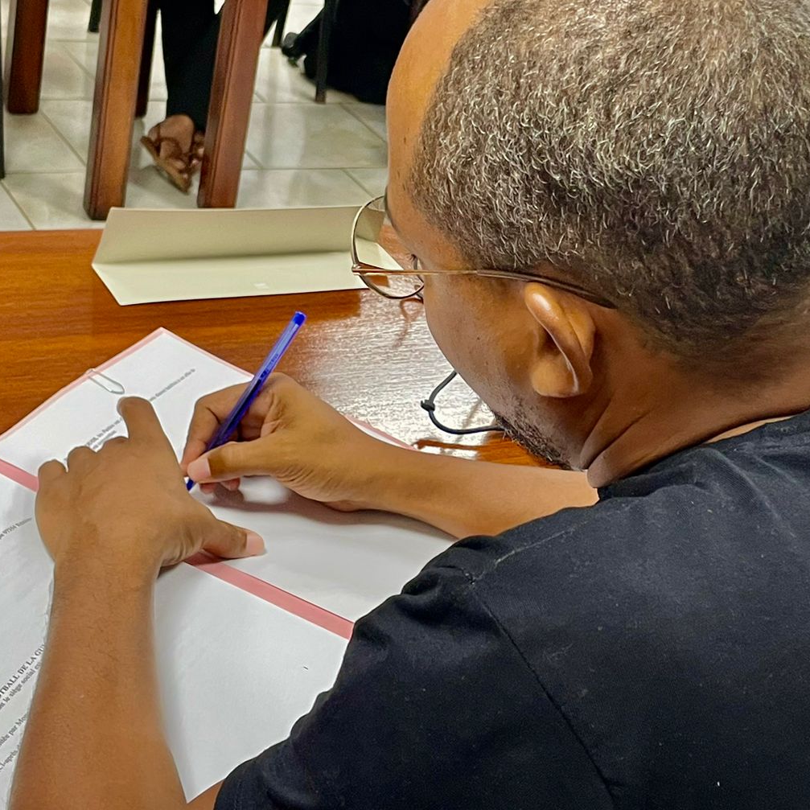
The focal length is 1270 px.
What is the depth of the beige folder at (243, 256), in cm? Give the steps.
Edge pixels: (92, 258), (349, 254)
True size ≈ 24.0 cm
Size in pixels = √((349 − 92)² + (258 − 254)²) = 257 px
Depth = focal length × true size / size in pixels = 1270 × 24.0 / 257 = 118.6 cm
